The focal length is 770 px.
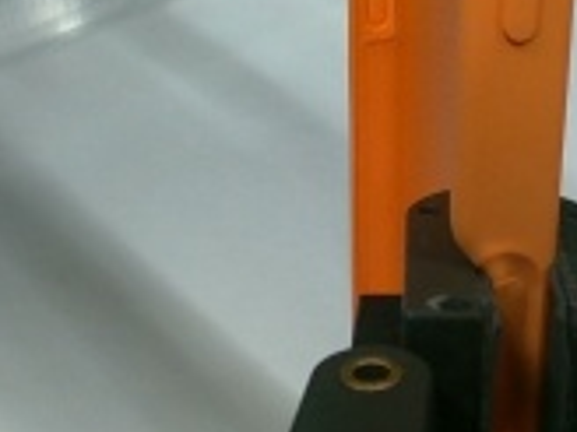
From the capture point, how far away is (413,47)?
120 millimetres

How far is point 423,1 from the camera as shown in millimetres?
113

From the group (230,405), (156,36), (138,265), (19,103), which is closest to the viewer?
(230,405)

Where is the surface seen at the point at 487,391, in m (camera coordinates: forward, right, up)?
(0.071, 0.019, -0.017)

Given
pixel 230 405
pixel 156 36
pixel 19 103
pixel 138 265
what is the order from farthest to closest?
pixel 156 36 > pixel 19 103 > pixel 138 265 > pixel 230 405

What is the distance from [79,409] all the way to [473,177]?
0.140 meters

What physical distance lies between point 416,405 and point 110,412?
0.140 metres

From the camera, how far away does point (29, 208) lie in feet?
0.773

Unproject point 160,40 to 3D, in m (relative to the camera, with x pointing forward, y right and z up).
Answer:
(0.292, -0.046, 0.065)

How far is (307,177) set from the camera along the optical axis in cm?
24.2

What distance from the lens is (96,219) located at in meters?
0.232

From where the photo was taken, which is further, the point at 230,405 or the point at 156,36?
the point at 156,36

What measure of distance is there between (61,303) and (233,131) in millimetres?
79

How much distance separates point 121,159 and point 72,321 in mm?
60

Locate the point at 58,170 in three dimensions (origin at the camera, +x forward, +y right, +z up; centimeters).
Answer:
(24.6, -6.8, 1.4)

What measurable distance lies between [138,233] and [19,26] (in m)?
0.116

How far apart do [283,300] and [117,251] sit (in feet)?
0.161

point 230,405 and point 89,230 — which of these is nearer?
point 230,405

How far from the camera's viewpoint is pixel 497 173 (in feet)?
0.250

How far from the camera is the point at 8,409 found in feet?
0.628

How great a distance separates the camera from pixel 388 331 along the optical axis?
8.3cm

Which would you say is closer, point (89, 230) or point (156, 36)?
point (89, 230)

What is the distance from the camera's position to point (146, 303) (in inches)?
8.29
